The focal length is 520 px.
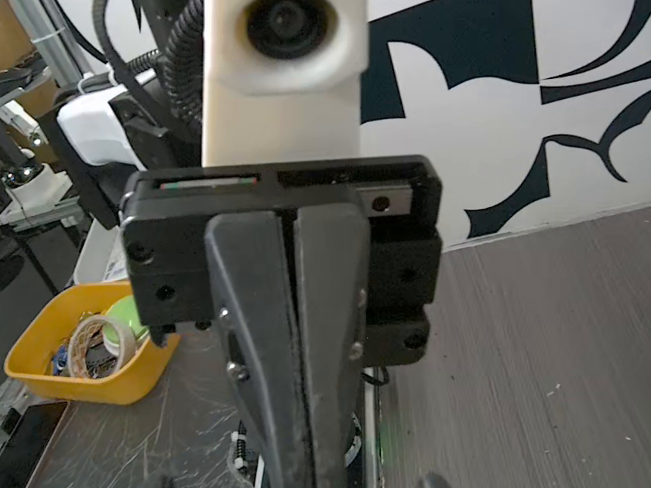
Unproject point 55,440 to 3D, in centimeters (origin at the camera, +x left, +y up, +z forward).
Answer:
(35.2, -23.6, 67.6)

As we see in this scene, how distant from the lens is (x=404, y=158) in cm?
17.1

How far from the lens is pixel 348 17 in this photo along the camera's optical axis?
0.10 metres

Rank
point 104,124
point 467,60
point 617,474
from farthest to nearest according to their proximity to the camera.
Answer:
point 467,60 > point 617,474 > point 104,124

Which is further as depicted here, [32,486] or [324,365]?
[32,486]

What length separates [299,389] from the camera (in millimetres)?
122

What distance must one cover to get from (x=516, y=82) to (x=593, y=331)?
0.29m

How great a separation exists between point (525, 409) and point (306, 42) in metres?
0.49

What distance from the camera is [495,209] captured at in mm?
760

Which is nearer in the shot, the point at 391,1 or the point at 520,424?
the point at 520,424

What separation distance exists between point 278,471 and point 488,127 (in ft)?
2.10

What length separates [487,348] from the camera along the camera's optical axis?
585mm

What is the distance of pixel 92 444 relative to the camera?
2.138 ft

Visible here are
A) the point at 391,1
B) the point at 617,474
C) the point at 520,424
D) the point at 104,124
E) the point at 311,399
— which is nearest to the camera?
the point at 311,399

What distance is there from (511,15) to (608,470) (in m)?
0.44

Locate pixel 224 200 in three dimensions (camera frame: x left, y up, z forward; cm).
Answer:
(3.0, 1.2, 14.9)

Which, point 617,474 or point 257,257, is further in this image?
point 617,474

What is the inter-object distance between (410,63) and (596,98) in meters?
0.23

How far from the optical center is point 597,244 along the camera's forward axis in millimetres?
641

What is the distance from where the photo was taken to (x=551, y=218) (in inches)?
30.08

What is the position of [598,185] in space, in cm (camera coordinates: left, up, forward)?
(-36.9, 7.8, 72.8)

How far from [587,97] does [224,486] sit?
0.60m

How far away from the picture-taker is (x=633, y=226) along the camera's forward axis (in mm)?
644
